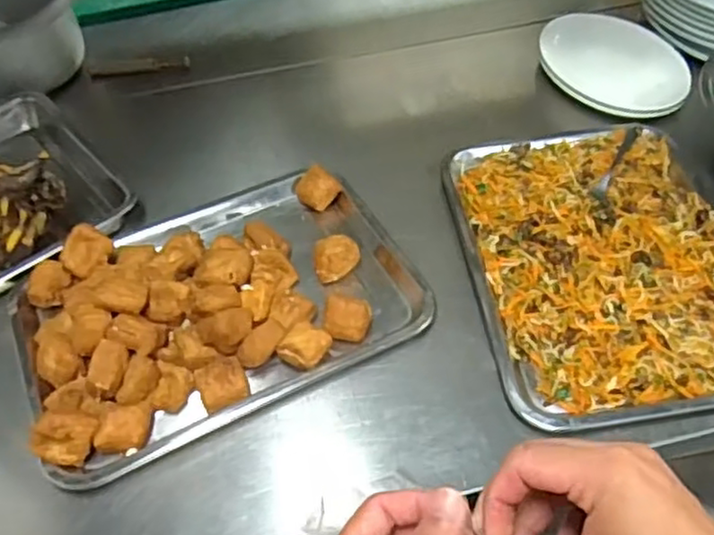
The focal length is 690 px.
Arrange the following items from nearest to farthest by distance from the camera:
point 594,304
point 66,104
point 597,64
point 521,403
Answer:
point 521,403 → point 594,304 → point 597,64 → point 66,104

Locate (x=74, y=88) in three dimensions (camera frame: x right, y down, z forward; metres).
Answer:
(-0.488, -0.310, 1.213)

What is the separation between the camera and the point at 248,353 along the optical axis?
710mm

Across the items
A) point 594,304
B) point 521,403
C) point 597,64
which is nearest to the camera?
point 521,403

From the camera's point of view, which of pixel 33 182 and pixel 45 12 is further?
pixel 45 12

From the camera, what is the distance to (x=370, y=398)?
70.6 centimetres

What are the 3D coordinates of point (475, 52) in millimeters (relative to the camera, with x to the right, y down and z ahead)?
(193, -350, 1120)

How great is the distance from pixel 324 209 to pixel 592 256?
33.7 centimetres

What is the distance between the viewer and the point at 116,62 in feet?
3.985

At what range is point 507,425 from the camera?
67.4 centimetres

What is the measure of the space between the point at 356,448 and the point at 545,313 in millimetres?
249

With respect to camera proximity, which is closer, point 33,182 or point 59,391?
point 59,391

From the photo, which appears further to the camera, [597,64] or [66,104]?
[66,104]

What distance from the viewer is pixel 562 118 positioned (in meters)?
1.065

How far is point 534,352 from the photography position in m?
0.709

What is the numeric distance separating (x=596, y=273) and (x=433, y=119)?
0.408 meters

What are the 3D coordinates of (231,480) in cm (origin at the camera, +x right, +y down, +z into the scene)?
(-12.0, 20.4, 66.4)

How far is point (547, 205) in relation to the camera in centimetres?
83.4

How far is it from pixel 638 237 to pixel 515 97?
38.6 cm

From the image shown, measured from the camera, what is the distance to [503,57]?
1.115 metres

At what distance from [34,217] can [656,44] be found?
3.009 feet

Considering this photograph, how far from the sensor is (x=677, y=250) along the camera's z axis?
773mm

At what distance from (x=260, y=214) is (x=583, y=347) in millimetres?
438
